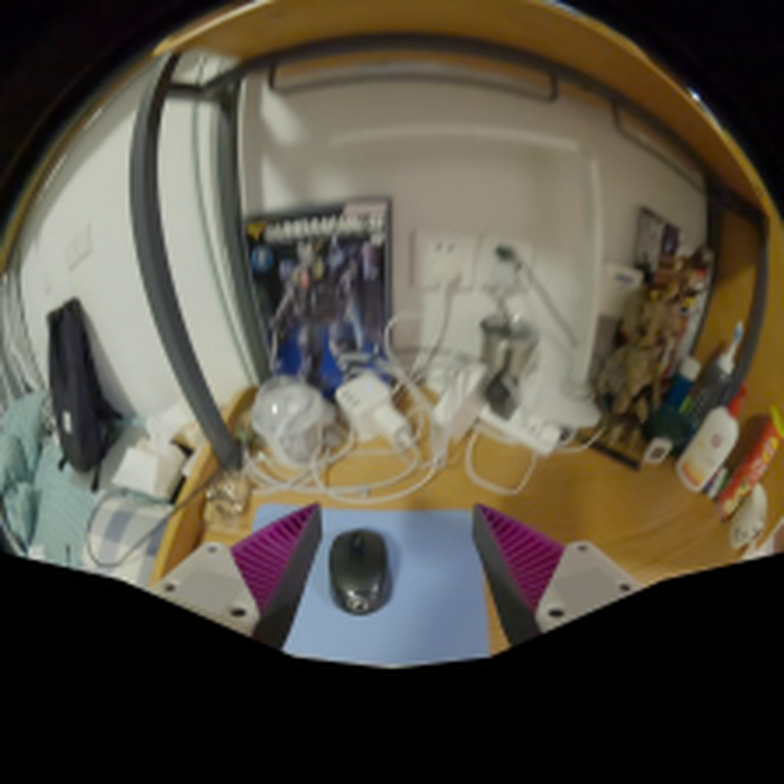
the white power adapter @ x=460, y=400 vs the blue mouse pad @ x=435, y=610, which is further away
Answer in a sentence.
Between the white power adapter @ x=460, y=400 and the blue mouse pad @ x=435, y=610, the more distant from the lens is the white power adapter.
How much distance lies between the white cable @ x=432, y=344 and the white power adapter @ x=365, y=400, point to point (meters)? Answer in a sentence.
The direct distance between the white cable @ x=432, y=344 and the white power adapter @ x=365, y=400 works out to 0.163 m.
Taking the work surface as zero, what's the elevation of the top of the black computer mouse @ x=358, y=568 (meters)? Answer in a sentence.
Measured up from the work surface, the highest point of the black computer mouse @ x=358, y=568 is at 0.046 m.
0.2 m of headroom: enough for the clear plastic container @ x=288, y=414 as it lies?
Yep
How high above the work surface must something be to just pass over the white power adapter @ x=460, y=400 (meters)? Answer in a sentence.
The top of the white power adapter @ x=460, y=400 is 0.100 m above the work surface.
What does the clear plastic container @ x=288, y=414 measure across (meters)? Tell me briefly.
The clear plastic container @ x=288, y=414 is approximately 0.097 m in width.
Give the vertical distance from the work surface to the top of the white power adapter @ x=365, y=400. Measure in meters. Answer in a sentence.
The top of the white power adapter @ x=365, y=400 is 0.060 m above the work surface.
